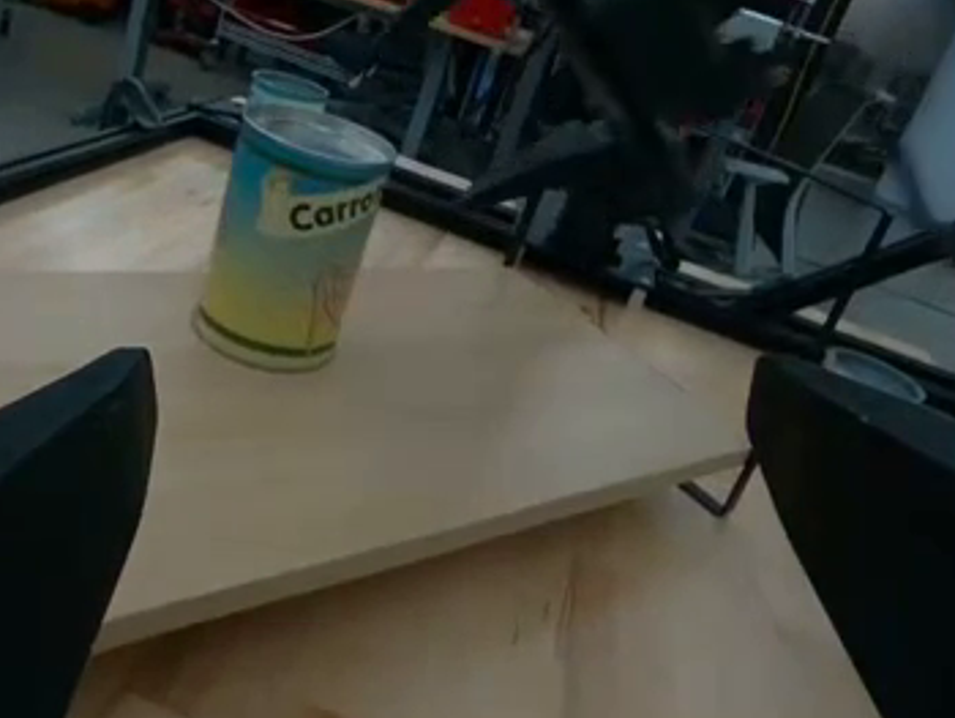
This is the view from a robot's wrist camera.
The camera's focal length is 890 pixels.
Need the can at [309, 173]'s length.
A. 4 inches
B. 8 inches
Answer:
A
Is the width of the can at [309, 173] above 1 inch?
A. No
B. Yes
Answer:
B
